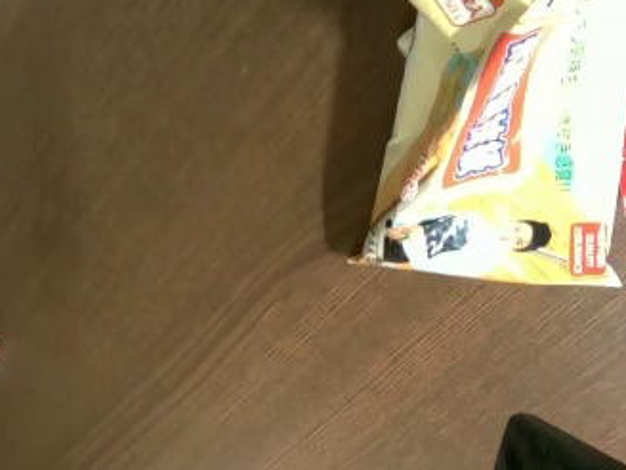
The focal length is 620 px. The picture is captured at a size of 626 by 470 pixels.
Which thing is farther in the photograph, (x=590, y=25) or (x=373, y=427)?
(x=373, y=427)

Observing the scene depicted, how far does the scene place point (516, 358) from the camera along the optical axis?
1.240 ft

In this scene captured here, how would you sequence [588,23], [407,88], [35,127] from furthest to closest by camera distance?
1. [35,127]
2. [407,88]
3. [588,23]

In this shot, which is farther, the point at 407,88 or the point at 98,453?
the point at 98,453

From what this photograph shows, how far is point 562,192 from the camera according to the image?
1.089 ft

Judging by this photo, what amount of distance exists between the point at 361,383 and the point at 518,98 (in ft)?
0.62

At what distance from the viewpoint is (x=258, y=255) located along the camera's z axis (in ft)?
1.30

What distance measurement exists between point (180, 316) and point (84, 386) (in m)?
0.10

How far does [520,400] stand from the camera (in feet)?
1.25

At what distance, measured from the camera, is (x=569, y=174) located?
1.080 feet

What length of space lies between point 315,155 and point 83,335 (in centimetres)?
21.2

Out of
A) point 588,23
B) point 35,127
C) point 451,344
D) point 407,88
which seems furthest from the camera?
point 35,127

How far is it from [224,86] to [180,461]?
0.26m

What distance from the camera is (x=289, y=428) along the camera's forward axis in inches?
16.15

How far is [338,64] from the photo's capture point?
373 millimetres

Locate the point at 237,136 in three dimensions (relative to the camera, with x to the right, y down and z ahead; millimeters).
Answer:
(-49, -62, 390)

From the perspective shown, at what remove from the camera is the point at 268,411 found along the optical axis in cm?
41.1

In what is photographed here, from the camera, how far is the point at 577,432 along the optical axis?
1.240 ft

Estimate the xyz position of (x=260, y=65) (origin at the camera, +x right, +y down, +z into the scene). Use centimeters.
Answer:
(-3.3, -10.5, 38.2)

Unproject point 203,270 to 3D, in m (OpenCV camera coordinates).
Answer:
(-0.073, 0.023, 0.406)

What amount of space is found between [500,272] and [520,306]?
0.04 metres

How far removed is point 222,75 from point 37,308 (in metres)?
0.22

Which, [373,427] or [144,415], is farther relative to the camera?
[144,415]
